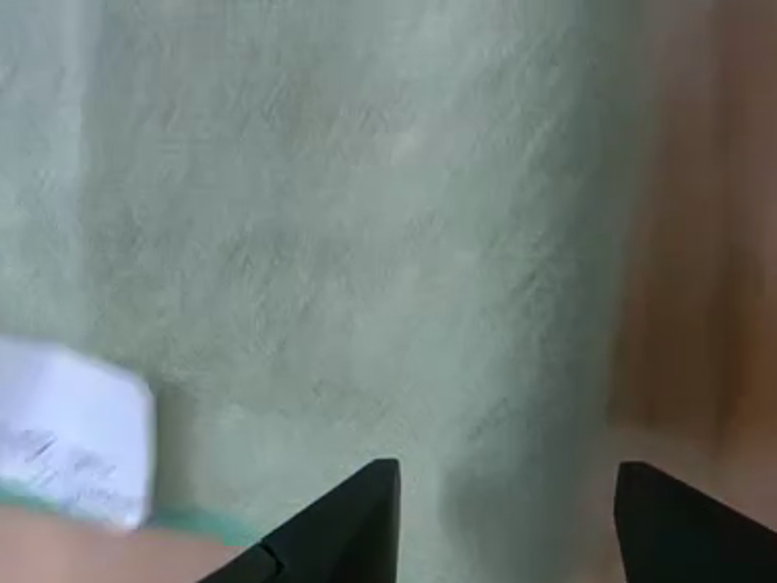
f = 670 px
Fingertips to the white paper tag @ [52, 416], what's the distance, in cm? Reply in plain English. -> Distance from the fingertips to the white paper tag @ [52, 416]: 11.4 centimetres.
